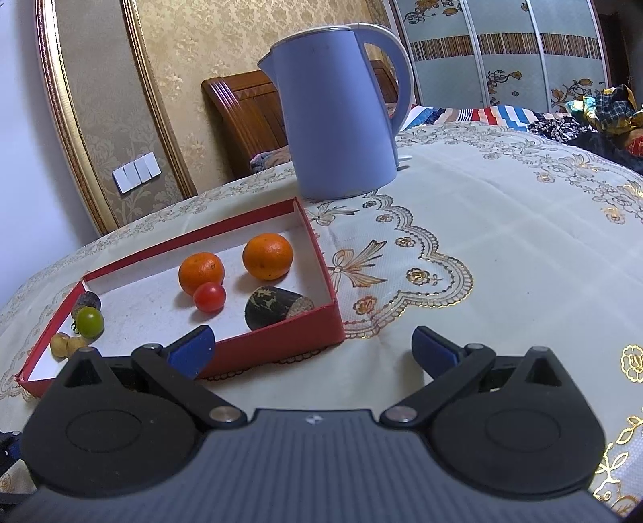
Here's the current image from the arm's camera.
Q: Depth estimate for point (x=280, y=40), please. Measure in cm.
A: about 31.6 cm
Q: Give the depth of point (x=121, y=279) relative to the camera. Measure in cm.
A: about 33.3 cm
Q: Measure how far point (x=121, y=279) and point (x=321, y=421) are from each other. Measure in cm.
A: about 37.6 cm
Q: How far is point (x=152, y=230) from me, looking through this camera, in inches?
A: about 20.5 in
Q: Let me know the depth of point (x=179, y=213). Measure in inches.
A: about 22.1 in
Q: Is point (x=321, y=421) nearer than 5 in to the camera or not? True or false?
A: true
